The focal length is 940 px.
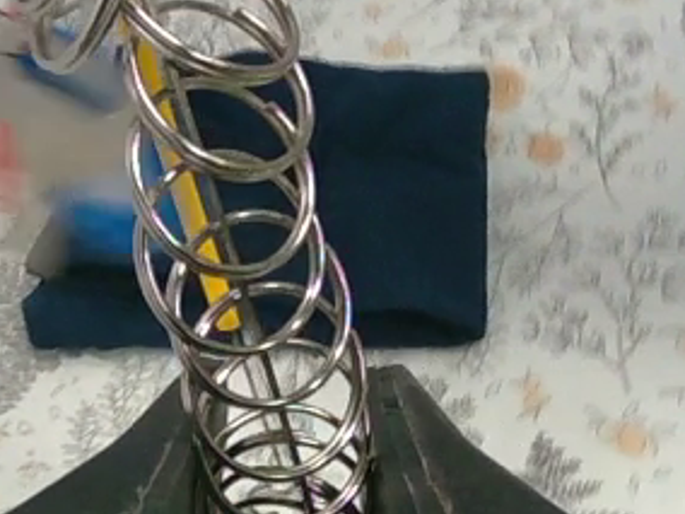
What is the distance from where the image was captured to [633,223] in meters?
0.455

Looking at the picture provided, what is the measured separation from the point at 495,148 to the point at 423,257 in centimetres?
10.2

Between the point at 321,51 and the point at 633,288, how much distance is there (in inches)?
9.44

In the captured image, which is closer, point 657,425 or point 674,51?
point 657,425

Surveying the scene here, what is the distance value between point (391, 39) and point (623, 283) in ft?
0.703

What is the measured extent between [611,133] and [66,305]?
0.948ft

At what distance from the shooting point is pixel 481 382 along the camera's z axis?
0.415 m

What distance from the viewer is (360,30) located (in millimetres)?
572

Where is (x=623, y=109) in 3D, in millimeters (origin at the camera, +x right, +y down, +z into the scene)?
(148, -78, 500)

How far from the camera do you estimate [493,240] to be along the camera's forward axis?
1.513 ft

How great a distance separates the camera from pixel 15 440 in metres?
0.433

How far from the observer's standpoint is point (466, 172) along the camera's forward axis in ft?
1.510

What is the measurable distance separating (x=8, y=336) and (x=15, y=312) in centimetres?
1.5

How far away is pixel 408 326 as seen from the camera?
422 millimetres

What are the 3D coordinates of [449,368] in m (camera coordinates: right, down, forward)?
(0.048, 0.050, 0.421)

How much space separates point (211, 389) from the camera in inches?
4.98

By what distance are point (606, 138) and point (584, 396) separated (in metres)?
0.152

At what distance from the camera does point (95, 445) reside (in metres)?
0.425

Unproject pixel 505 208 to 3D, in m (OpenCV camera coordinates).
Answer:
(0.081, -0.024, 0.472)
